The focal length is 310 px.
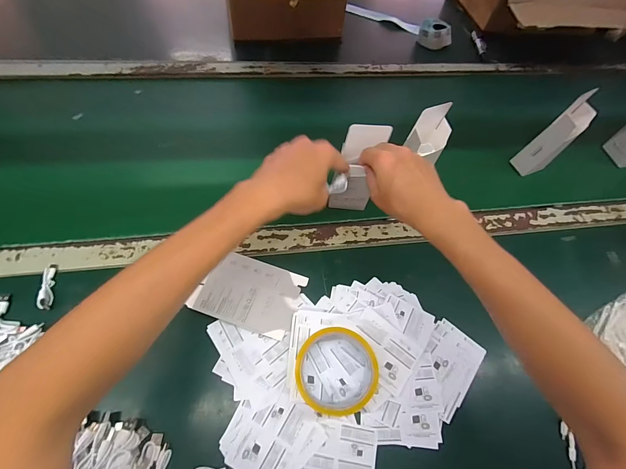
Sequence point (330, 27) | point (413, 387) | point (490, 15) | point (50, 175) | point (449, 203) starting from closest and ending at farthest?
point (449, 203)
point (413, 387)
point (50, 175)
point (330, 27)
point (490, 15)

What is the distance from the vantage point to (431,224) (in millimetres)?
341

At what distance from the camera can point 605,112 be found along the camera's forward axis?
864 mm

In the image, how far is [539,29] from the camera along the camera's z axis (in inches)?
27.93

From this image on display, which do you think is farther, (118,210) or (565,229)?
(118,210)

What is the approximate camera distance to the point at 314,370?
0.39 m

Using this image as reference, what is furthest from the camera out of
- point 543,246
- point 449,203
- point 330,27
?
point 330,27

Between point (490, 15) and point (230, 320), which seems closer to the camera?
point (230, 320)

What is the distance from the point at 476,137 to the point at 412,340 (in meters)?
0.60

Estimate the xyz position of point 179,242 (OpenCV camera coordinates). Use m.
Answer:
(-0.111, 0.007, 0.260)

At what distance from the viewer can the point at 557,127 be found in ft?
1.75

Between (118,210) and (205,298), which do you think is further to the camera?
(118,210)

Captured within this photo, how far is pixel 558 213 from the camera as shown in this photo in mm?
567

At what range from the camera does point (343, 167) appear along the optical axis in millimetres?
402

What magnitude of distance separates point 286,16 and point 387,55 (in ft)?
1.12

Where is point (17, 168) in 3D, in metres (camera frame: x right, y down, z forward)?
(-0.542, -0.122, 0.573)

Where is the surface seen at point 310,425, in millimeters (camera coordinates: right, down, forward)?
(-3, 230, 374)

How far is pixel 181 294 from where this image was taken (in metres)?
0.27

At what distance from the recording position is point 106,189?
70.6 cm

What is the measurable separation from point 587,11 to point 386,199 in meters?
0.87

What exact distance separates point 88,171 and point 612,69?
1.33 m

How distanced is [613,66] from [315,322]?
104.7 centimetres

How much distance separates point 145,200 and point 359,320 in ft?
2.07
